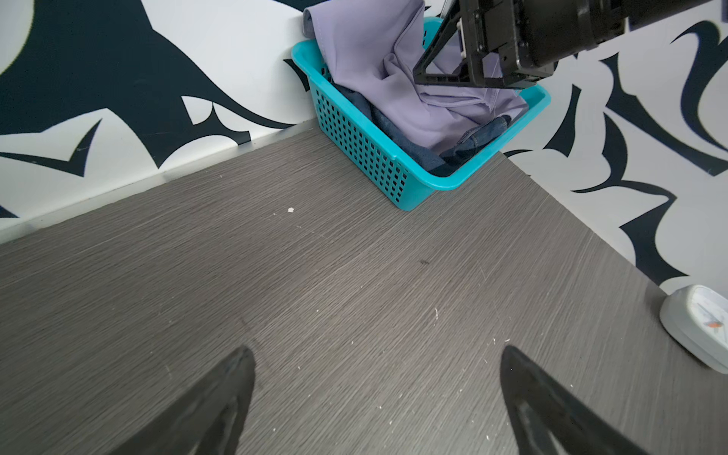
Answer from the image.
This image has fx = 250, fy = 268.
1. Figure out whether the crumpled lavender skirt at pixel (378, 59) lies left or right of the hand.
Right, no doubt.
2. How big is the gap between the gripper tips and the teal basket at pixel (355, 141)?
My estimate: 27.9 cm.
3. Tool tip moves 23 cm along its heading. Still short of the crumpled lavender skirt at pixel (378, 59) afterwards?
Yes
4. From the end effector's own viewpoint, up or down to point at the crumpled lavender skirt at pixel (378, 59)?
Up from the camera's view.
